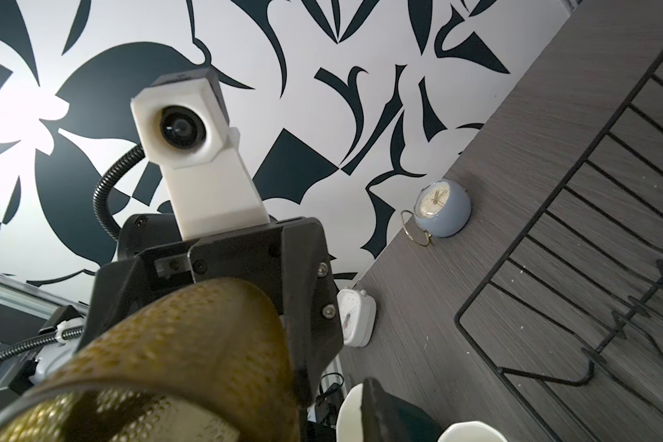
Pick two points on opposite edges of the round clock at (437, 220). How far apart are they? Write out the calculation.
True size ≈ 11.7 cm
Edge pixels: (426, 245), (454, 182)
Size in the image = √((454 - 426)² + (245 - 182)²) = 69 px
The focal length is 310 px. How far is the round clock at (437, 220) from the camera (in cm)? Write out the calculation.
Depth = focal length × true size / size in the image = 310 × 11.7 / 69 = 52.6 cm
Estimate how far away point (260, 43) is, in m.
0.52
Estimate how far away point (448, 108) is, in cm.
61.6
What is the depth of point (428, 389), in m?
0.42
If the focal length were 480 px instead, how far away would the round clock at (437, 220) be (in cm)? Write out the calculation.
Depth = focal length × true size / size in the image = 480 × 11.7 / 69 = 81.4 cm
